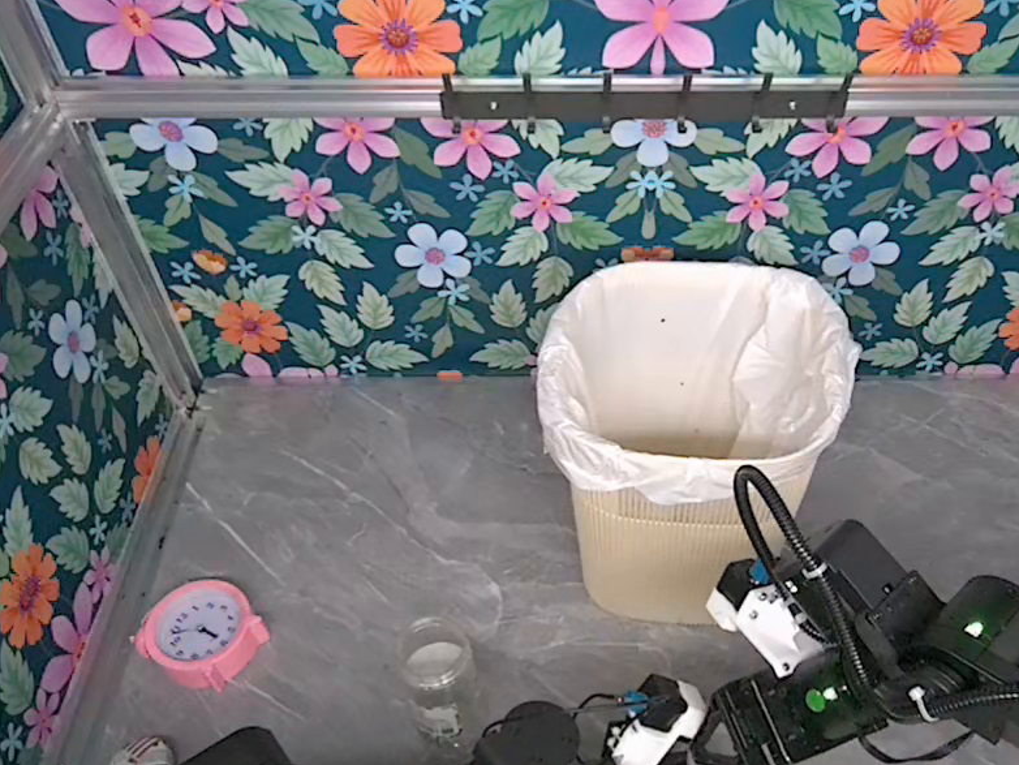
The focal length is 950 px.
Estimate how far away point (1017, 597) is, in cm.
54.7
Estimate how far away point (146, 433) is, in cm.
120.6
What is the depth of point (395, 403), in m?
1.208
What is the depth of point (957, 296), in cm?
116.2
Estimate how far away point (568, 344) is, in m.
0.844
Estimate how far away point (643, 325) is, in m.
0.947
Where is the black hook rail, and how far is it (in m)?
(456, 102), 0.930 m
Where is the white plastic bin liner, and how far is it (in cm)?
(688, 382), 98.4 cm
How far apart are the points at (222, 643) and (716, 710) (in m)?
0.544
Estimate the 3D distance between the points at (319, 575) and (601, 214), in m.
0.509
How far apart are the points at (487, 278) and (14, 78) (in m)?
0.506
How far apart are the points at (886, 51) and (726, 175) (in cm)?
19.8
